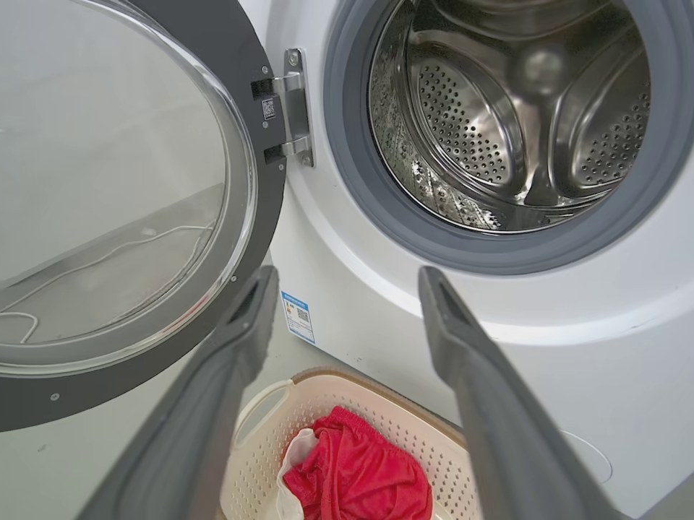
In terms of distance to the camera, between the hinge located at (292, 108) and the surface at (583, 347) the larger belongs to the hinge located at (292, 108).
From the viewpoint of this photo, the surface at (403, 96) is 761 millimeters away.
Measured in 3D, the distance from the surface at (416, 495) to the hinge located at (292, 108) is 510 millimeters.
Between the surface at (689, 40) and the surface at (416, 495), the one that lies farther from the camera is the surface at (416, 495).
